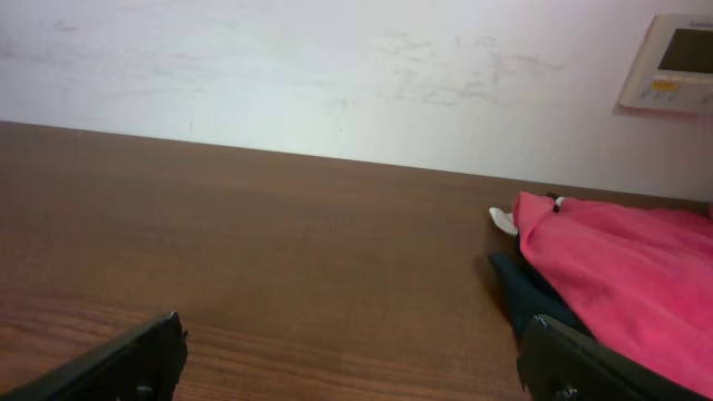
**From the camera's viewpoint, is point (260, 264) closer in than point (670, 176)?**
Yes.

**Could you work out the distance between point (294, 260) and point (260, 264)? Roughly is fine. Spell it out.**
Thirty-six millimetres.

**delta depth point (412, 108) vs point (373, 373)? Roughly is fine. Spell it out.**
Three hundred ten millimetres.

